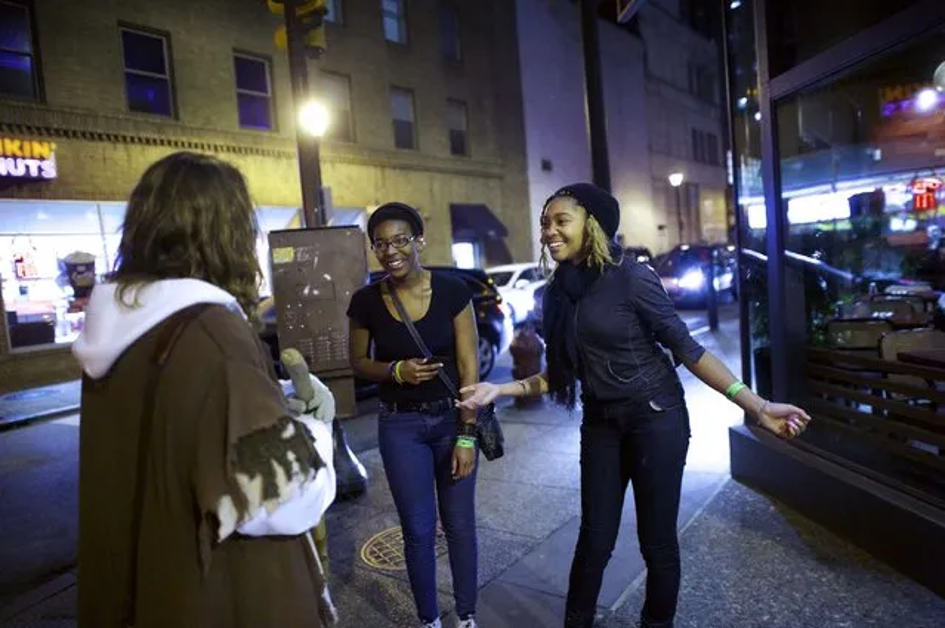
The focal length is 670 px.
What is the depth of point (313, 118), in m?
5.36
